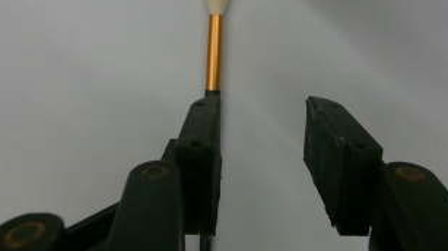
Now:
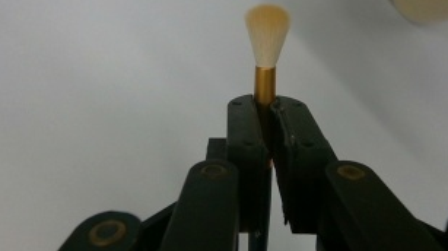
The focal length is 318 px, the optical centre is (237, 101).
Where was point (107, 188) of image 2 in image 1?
[29, 138]
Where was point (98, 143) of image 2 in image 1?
[14, 85]
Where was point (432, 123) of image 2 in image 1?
[402, 36]
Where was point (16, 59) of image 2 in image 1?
out of view
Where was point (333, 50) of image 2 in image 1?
out of view
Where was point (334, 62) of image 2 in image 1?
out of view
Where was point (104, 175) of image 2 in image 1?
[24, 122]
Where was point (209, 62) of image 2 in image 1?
out of view
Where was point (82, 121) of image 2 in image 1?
out of view
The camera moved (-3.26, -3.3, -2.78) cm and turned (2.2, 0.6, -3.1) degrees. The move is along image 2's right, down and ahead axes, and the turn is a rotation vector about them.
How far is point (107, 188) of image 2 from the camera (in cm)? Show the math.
In image 1: (29, 138)
Lens distortion: small
Without the rotation = (29, 138) rotated by (-2.2, -0.6, 3.1) degrees = (21, 139)
Parallax in x = 21 - 107 = -86 px
Pixels from centre = 21 - 237 = -216 px
Depth = (focal length * move right - pixels from centre * move ahead) / parallax = (318 * (-3.26) - (-216) * (-2.78)) / (-86) = (-1036.68 - 600.48) / (-86) = -1637.16 / (-86) = 19.0 cm
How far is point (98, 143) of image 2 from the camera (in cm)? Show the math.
In image 1: (14, 85)
Lens distortion: small
Without the rotation = (14, 85) rotated by (-2.2, -0.6, 3.1) degrees = (10, 85)
Parallax in x = 10 - 98 = -88 px
Pixels from centre = 10 - 237 = -227 px
Depth = (focal length * move right - pixels from centre * move ahead) / parallax = (318 * (-3.26) - (-227) * (-2.78)) / (-88) = (-1036.68 - 631.06) / (-88) = -1667.74 / (-88) = 19.0 cm
